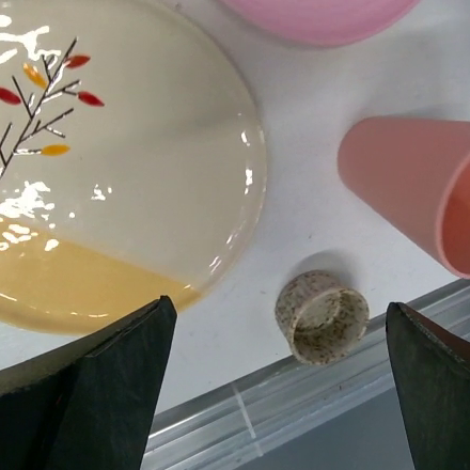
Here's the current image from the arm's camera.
Is 'go left' good advice for getting the gripper to the tapered pink cup, judging by the camera view?
Answer: No.
Would someone who claims the tapered pink cup lies left of the image centre be mistaken?
Answer: Yes.
